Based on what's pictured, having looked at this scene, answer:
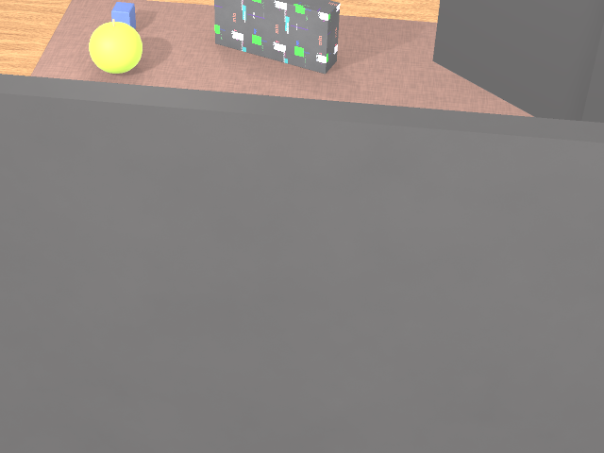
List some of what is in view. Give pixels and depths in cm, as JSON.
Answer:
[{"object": "box", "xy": [281, 30], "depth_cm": 151.7}]

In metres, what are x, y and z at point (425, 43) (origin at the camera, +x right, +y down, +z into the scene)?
(0.175, -0.259, 1.599)

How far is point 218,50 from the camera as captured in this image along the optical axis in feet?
5.143

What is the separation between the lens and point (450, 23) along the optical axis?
1.367 m

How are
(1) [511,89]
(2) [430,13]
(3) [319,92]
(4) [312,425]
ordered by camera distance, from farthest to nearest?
(2) [430,13] → (3) [319,92] → (1) [511,89] → (4) [312,425]

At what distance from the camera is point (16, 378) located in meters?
0.788

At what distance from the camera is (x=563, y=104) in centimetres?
128.5

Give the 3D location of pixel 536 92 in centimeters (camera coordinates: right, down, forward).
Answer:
(27.2, -15.6, 130.9)

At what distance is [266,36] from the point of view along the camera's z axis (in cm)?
153.4

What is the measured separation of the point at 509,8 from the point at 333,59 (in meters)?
0.319

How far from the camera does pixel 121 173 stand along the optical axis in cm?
66.3

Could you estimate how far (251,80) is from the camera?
1.510 metres

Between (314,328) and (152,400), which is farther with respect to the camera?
(152,400)

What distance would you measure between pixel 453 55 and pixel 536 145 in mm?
785

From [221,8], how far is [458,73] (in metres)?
0.354

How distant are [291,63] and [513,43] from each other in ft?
1.157

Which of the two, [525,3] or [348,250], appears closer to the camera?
[348,250]

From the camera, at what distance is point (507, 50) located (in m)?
1.316
